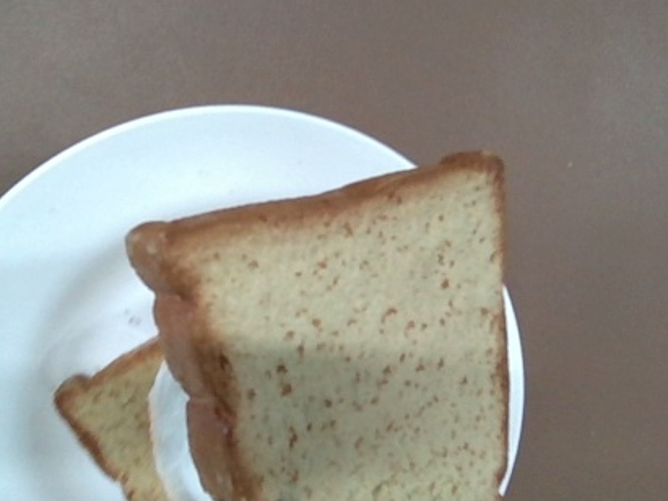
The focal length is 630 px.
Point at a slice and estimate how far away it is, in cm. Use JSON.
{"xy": [332, 321], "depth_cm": 15.5}
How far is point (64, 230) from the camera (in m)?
0.21
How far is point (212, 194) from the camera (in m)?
0.22
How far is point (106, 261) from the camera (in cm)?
22.4
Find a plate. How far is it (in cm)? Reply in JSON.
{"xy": [34, 303], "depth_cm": 21.5}
